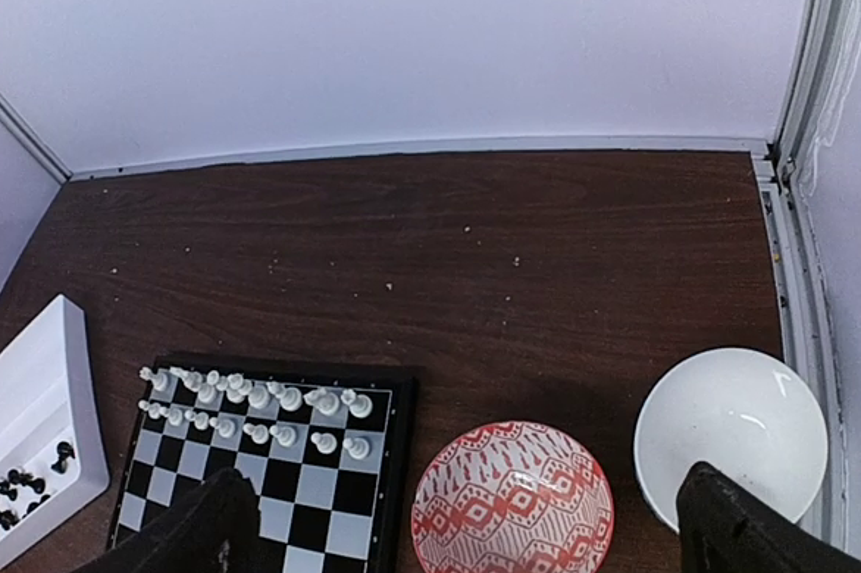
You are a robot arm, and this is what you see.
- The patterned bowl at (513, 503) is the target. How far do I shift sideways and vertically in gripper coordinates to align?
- right 35 millimeters, down 191 millimeters
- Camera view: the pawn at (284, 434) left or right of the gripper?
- left
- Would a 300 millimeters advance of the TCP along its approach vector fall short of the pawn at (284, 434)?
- no
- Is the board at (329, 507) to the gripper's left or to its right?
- left
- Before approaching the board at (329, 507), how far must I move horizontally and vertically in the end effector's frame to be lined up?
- left 93 millimeters, down 215 millimeters
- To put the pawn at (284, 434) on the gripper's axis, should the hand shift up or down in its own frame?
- down
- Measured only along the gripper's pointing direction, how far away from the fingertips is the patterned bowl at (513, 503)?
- 137 millimeters
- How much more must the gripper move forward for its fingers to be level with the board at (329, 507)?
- 145 millimeters
